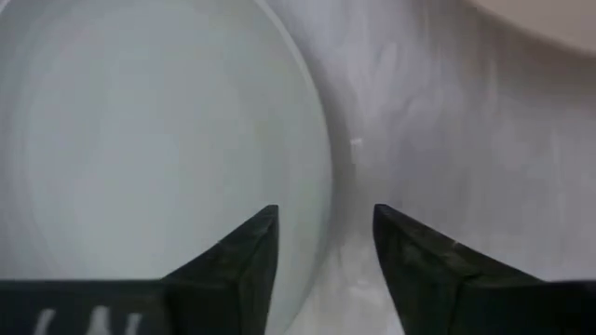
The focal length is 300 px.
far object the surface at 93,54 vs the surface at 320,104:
surface at 93,54
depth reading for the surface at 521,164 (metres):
0.116
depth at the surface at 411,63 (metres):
0.123
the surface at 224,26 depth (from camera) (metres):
0.139
